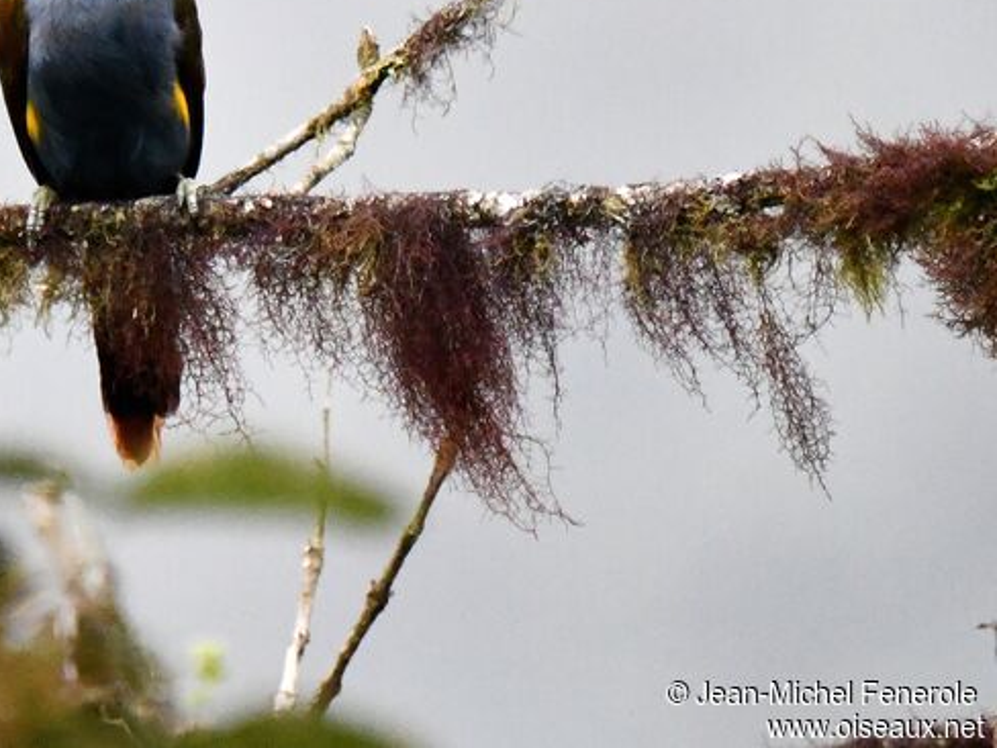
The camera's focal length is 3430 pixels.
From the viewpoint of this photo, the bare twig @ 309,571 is 202.1 cm away.
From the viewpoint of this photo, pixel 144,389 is 233.5 cm away.
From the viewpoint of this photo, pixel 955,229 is 213.2 cm away.
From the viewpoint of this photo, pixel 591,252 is 215.9 cm away.
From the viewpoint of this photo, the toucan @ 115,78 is 240.1 cm away.
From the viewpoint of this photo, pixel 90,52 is 240.8 cm away.
